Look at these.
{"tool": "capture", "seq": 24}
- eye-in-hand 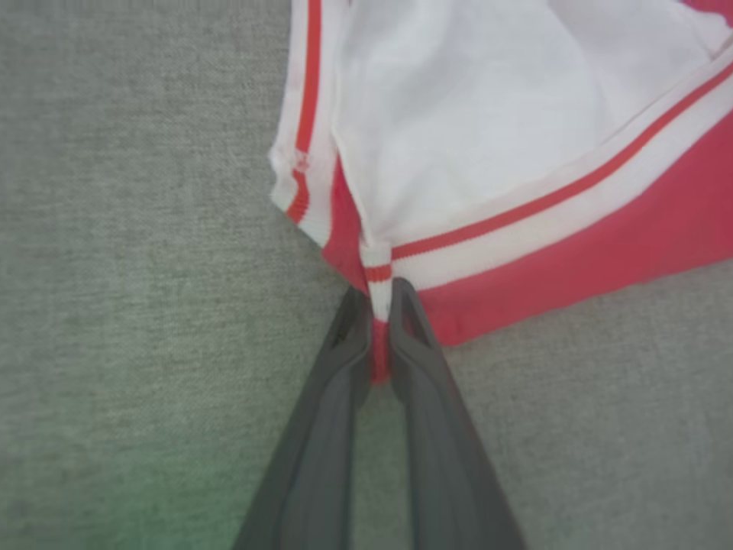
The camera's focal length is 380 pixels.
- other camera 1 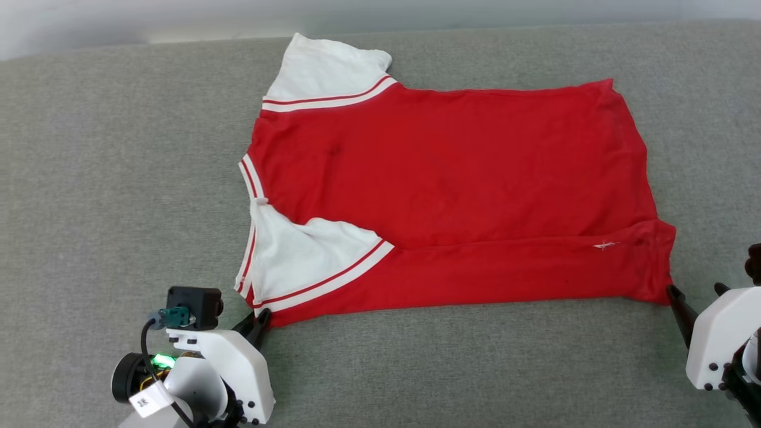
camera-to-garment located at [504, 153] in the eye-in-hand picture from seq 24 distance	10.3cm
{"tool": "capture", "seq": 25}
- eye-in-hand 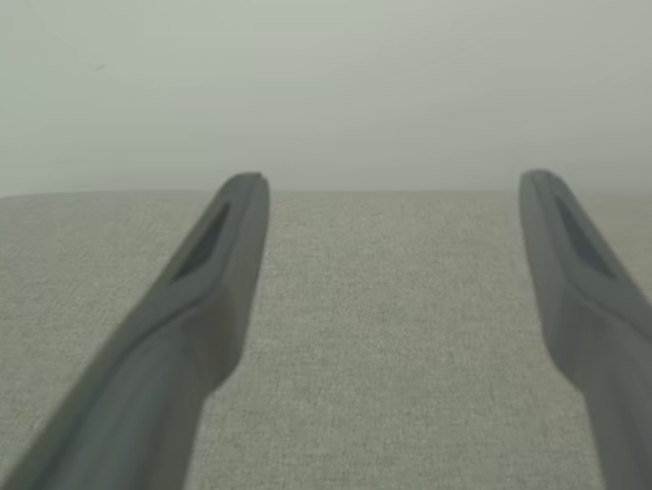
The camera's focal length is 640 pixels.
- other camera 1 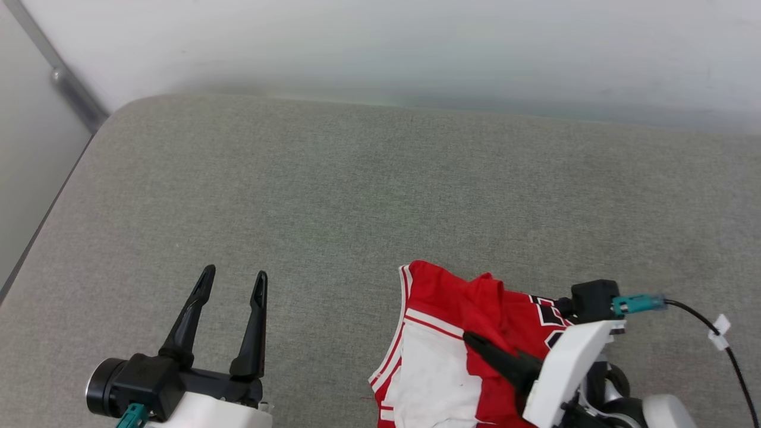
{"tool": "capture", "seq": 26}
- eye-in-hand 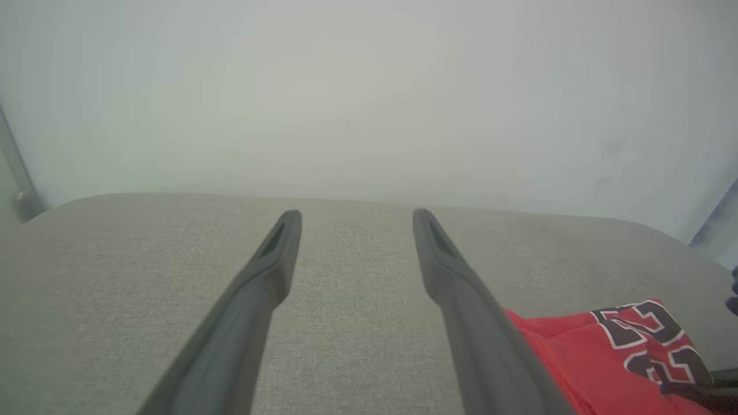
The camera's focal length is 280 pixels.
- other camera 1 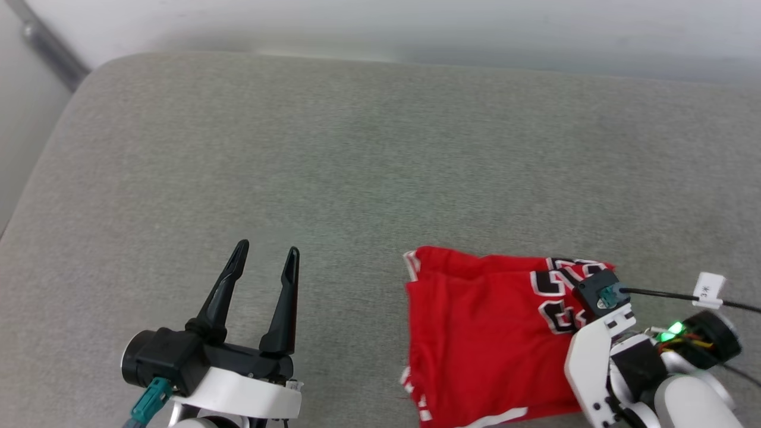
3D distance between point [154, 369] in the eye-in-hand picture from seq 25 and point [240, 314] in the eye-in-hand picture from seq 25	1.9cm
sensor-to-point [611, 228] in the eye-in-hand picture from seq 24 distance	10.4cm
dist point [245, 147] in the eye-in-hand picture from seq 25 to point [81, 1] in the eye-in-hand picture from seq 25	21.5cm
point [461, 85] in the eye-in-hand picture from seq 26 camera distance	59.2cm
